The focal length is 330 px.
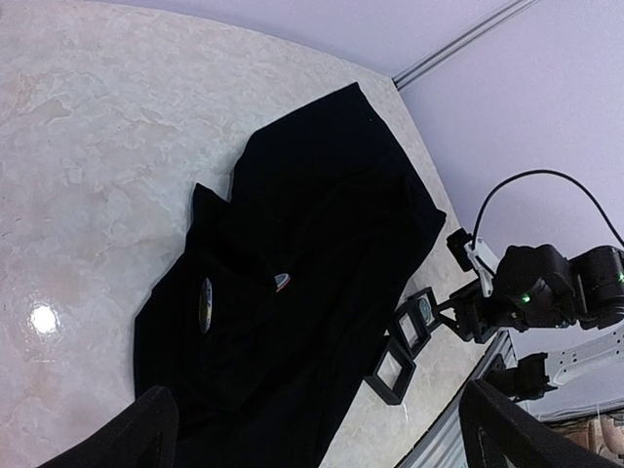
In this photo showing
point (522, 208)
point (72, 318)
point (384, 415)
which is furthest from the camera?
point (522, 208)

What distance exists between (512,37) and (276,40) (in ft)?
1.910

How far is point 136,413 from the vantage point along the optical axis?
76mm

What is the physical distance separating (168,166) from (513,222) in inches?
29.40

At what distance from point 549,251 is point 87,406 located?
43.9cm

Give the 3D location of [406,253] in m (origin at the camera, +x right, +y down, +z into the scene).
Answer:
(0.151, 0.034, 0.531)

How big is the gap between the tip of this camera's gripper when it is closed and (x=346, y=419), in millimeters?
315

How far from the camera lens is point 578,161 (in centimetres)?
59.0

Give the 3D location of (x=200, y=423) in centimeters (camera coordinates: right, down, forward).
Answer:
(-8.9, 15.5, 23.8)

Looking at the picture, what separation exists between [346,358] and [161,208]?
10.14 inches

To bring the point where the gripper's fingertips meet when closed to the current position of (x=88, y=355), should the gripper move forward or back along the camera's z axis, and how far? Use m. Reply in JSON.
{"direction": "forward", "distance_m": 0.125}

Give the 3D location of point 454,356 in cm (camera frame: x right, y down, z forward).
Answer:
(26.1, 22.6, 55.6)

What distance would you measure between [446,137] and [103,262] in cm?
82.3

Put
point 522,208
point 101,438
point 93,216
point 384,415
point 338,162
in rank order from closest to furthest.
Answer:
point 101,438
point 93,216
point 384,415
point 338,162
point 522,208

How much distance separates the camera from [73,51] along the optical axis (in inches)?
11.15

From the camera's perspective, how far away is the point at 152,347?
0.242m

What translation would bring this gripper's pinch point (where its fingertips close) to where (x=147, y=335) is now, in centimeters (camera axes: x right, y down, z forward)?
(-13.2, 3.1, 15.3)

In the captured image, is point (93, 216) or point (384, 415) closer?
point (93, 216)

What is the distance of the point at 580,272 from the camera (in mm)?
288

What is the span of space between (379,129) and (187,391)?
579mm

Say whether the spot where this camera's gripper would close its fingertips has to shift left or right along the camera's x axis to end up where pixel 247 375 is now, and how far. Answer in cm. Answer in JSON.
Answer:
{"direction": "left", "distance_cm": 5.3}

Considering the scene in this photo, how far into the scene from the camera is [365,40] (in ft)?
2.161

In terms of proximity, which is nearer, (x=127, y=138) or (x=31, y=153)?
(x=31, y=153)

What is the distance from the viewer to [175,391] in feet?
0.769

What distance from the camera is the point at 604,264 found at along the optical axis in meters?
0.273

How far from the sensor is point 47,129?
0.808 ft

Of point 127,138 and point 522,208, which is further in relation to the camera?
point 522,208
